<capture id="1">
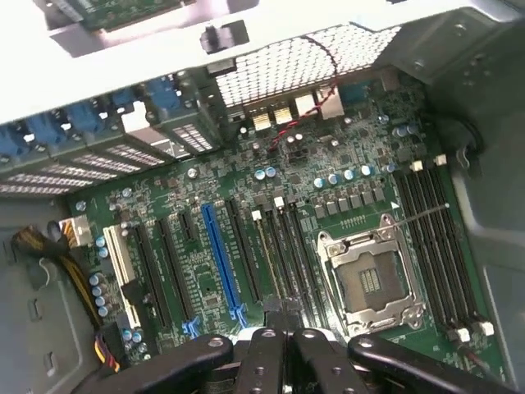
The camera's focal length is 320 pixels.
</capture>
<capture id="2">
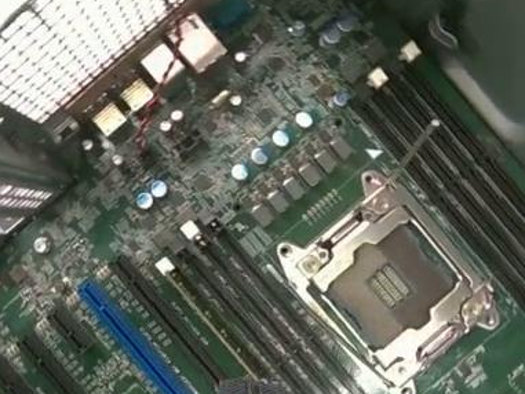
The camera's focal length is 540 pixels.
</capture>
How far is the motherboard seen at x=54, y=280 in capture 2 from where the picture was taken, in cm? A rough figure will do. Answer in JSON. {"value_cm": 27}
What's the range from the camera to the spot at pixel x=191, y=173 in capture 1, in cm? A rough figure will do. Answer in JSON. {"value_cm": 28}
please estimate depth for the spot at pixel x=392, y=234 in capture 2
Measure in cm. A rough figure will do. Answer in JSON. {"value_cm": 28}
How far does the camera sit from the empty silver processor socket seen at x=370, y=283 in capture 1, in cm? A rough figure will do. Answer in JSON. {"value_cm": 27}
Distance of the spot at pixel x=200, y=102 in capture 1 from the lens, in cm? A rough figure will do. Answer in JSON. {"value_cm": 18}
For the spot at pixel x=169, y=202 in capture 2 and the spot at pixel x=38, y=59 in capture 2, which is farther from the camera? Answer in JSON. {"value": "spot at pixel x=169, y=202 in capture 2"}
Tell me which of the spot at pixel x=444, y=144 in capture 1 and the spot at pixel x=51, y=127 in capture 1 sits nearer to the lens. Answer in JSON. {"value": "spot at pixel x=51, y=127 in capture 1"}
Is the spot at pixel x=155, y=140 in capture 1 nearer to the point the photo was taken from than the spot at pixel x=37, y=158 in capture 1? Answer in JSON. {"value": false}
